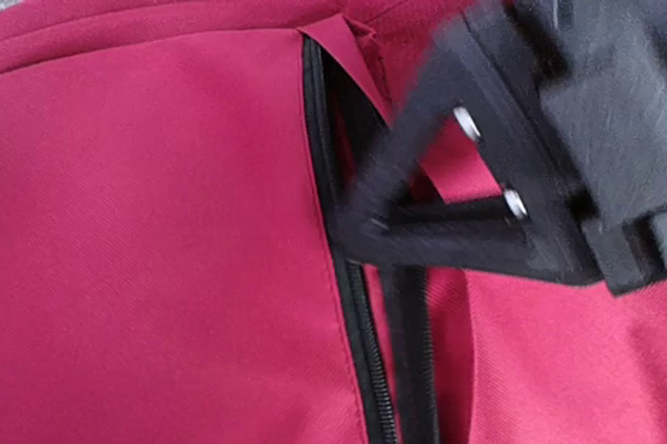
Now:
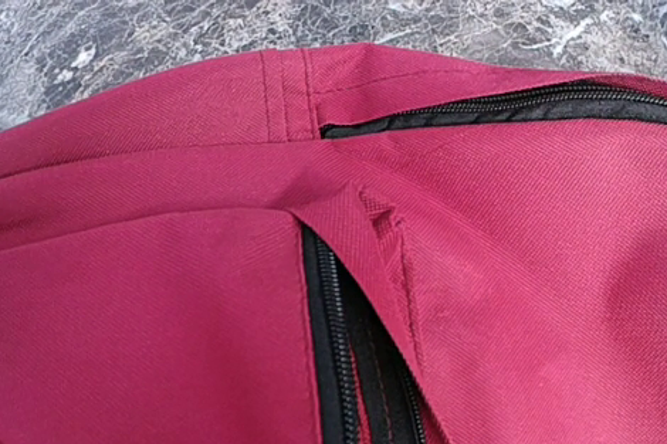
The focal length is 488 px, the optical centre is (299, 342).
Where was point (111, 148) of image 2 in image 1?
out of view
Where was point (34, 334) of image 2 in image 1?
[100, 107]
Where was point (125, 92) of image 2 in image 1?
out of view
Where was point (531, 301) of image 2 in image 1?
hidden
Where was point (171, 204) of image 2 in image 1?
[213, 29]
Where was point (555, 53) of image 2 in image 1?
out of view
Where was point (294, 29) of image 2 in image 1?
out of view
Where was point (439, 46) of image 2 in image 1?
out of view
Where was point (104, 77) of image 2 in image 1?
out of view
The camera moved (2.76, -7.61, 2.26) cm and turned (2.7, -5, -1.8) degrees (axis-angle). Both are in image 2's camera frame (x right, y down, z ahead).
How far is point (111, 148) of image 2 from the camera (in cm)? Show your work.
Same point in image 1: out of view, so can't triangulate
Estimated depth ≈ 16.0 cm
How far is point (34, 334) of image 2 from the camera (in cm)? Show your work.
Same point in image 1: (100, 107)
Lens distortion: too large to triangulate
Estimated depth ≈ 13.7 cm
